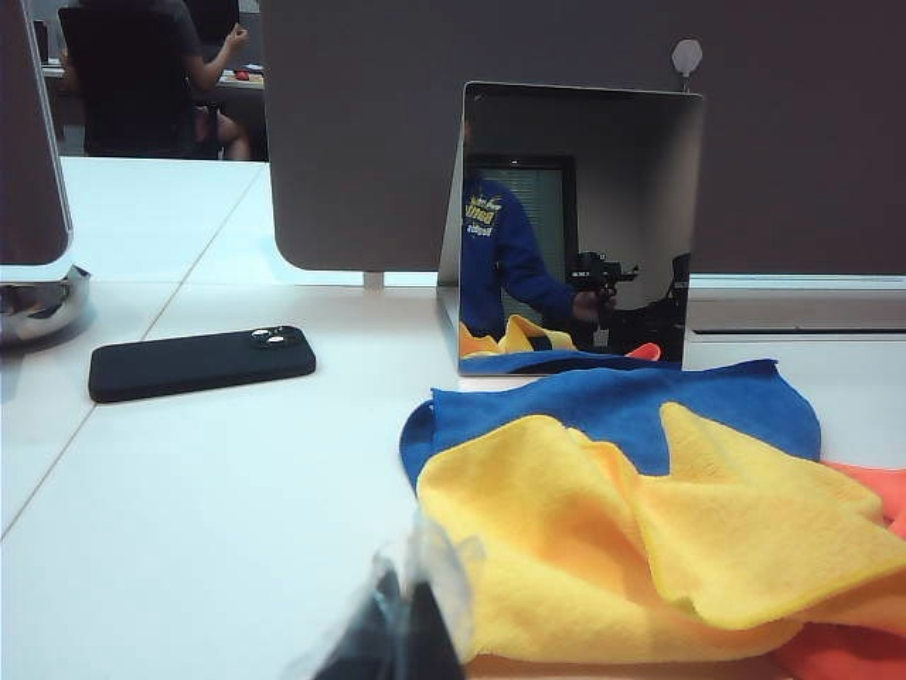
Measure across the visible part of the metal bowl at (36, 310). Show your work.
Actual size: about 4.3 cm
Edges: (38, 282), (50, 333)
Size in pixels = sqrt((50 - 38)^2 + (333 - 282)^2) = 52 px
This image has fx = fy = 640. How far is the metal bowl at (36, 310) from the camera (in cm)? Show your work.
Depth = focal length * actual size / size in pixels = 640 * 4.3 / 52 = 52.9 cm
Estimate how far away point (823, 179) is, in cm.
72.5
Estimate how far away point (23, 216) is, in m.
0.61
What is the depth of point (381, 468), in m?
0.41
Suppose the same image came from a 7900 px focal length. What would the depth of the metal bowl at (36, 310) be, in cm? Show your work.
Depth = focal length * actual size / size in pixels = 7900 * 4.3 / 52 = 653.3 cm
